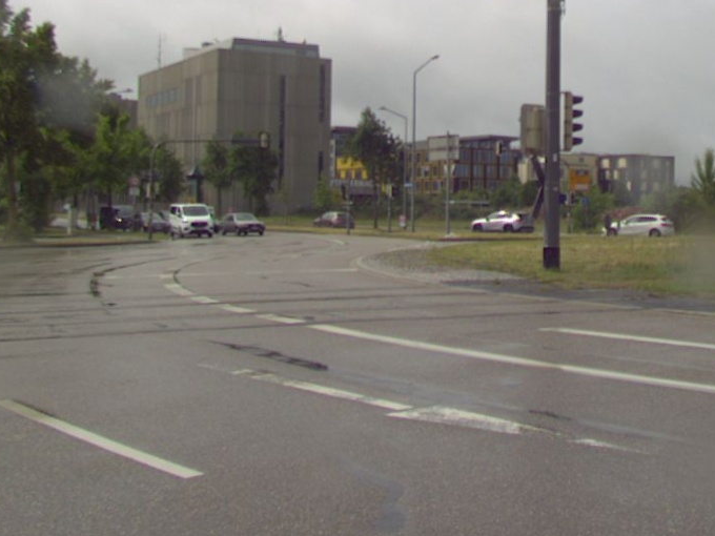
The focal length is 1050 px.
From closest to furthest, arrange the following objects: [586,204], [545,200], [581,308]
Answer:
[581,308] < [545,200] < [586,204]

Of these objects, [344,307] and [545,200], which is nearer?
[344,307]

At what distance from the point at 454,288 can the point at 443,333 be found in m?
6.23

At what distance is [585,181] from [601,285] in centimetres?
5614

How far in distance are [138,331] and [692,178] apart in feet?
230

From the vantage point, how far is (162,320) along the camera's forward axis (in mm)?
14039

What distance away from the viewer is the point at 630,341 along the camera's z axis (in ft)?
35.8

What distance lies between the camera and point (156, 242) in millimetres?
63082

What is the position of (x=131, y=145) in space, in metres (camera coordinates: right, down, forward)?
(-15.31, -8.26, 73.02)

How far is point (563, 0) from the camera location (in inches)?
788

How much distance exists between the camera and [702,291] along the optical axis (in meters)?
15.8

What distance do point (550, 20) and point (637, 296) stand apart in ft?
21.2

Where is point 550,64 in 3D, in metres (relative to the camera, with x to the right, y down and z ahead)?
(3.78, -3.85, 20.04)

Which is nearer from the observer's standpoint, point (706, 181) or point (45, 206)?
point (45, 206)

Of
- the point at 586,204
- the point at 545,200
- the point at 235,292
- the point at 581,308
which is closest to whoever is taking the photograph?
the point at 581,308

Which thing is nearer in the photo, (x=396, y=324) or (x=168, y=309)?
(x=396, y=324)

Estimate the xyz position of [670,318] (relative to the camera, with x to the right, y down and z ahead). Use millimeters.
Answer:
(3922, 625, 12941)

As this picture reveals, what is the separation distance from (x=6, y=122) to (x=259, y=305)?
3328 cm

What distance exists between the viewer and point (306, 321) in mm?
13303

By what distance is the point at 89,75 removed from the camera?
156 feet

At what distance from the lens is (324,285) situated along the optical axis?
20.0 metres

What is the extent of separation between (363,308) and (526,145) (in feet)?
23.3

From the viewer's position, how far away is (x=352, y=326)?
12.9 meters
